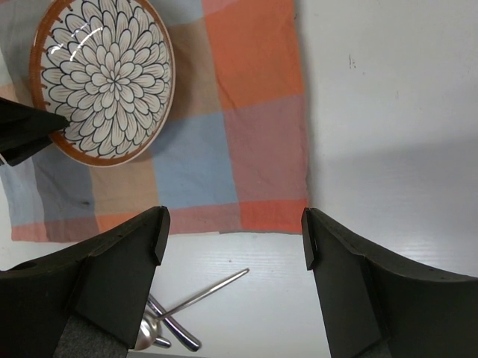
Operator: gripper to the flower-patterned plate located at (x=104, y=78): go left or go right?
Robot: Left.
Operator: What is the depth gap between the gripper fingertips and the flower-patterned plate located at (x=104, y=78), along the approach direction only in centimetres?
Robot: 24.3 cm.
Operator: In this image, is the spoon located at (x=150, y=335) less than 20 cm from the tips of the fingers? True or false?
Robot: False.
Operator: For the knife located at (x=181, y=333), what's the left/right correction for the gripper in centimetres?
Robot: Left 8.1 cm.
Operator: How far is the knife located at (x=181, y=333) beyond where the jaws currently end, along the gripper axis in centimetres?
Robot: 1.0 cm.
